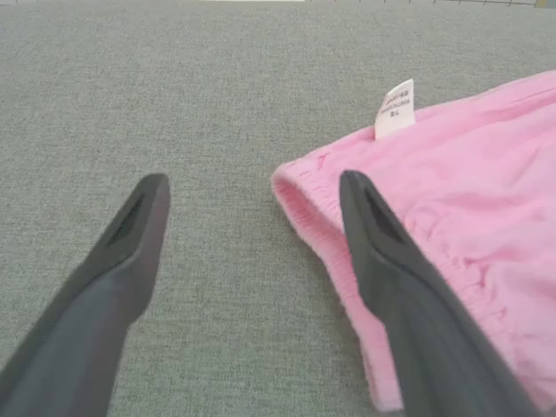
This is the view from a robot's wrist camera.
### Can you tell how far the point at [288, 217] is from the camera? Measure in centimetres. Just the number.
20.6

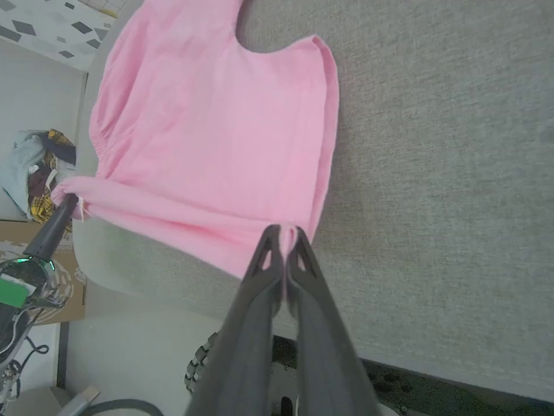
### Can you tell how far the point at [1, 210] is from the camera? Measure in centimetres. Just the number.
127.0

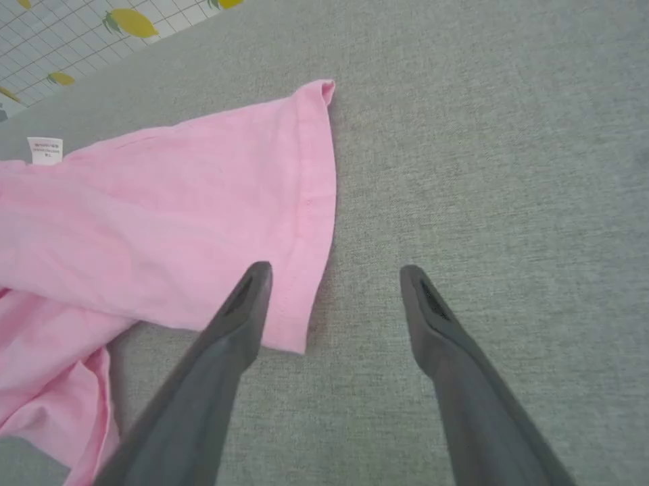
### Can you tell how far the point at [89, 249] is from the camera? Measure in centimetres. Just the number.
19.7

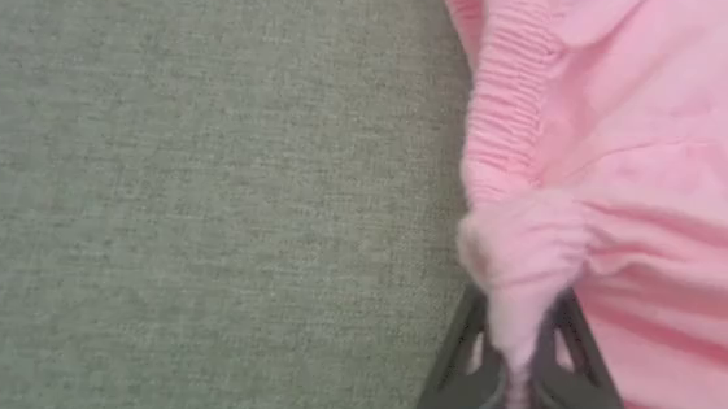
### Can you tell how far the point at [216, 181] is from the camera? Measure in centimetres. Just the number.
16.4

